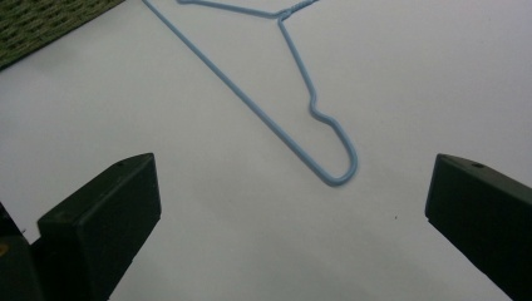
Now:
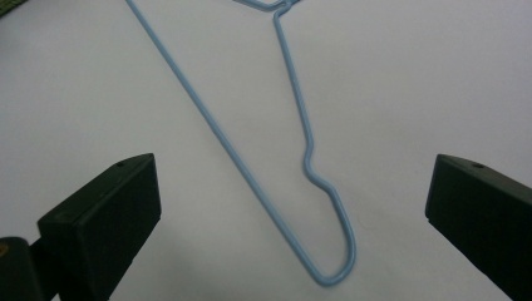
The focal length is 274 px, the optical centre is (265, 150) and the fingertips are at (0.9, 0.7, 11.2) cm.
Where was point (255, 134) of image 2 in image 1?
[269, 93]
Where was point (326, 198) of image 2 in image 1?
[330, 128]
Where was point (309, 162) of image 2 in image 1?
[314, 105]
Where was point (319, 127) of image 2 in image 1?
[320, 84]
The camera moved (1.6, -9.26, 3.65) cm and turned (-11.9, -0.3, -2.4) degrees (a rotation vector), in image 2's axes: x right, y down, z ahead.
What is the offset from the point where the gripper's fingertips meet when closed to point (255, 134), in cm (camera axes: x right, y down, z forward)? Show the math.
Match in image 1: (269, 93)
Lens distortion: small
Corrected for the turn = (269, 93) rotated by (11.9, 0.3, 2.4) degrees = (275, 30)
Disparity in y = 30 − 134 = -104 px
Pixels from centre = 30 − 150 = -120 px
Depth = (focal length × move down − pixels from centre × move ahead) ÷ disparity = (274 × (-9.26) − (-120) × 3.65) ÷ (-104) = (-2537.24 − (-438)) ÷ (-104) = -2099.24 ÷ (-104) = 20.2 cm
Right of the camera = (x − centre x) × depth ÷ focal length = (255 − 265) × 20.2 ÷ 274 = -0.7 cm
Down from the camera = (y − centre y) × depth ÷ focal length = (134 − 150) × 20.2 ÷ 274 = -1.2 cm
From the fingertips = (right, down, depth) − fingertips = (-0.7, -1.2, 20.2) − (0.9, 0.7, 11.2) = (-1.6, -1.9, 9.0) cm
Between the fingers? no
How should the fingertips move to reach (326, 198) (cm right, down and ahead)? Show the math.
Match in image 1: (330, 128)
Lens distortion: small
Corrected for the turn = (330, 128) rotated by (11.9, 0.3, 2.4) degrees = (336, 72)
Disparity in y = 72 − 198 = -126 px
Pixels from centre = 72 − 150 = -78 px
Depth = (focal length × move down − pixels from centre × move ahead) ÷ disparity = (274 × (-9.26) − (-78) × 3.65) ÷ (-126) = (-2537.24 − (-284.7)) ÷ (-126) = -2252.54 ÷ (-126) = 17.9 cm
Right of the camera = (x − centre x) × depth ÷ focal length = (326 − 265) × 17.9 ÷ 274 = 4.0 cm
Down from the camera = (y − centre y) × depth ÷ focal length = (198 − 150) × 17.9 ÷ 274 = 3.1 cm
From the fingertips = (right, down, depth) − fingertips = (4.0, 3.1, 17.9) − (0.9, 0.7, 11.2) = (3.1, 2.4, 6.7) cm
Between the fingers? no
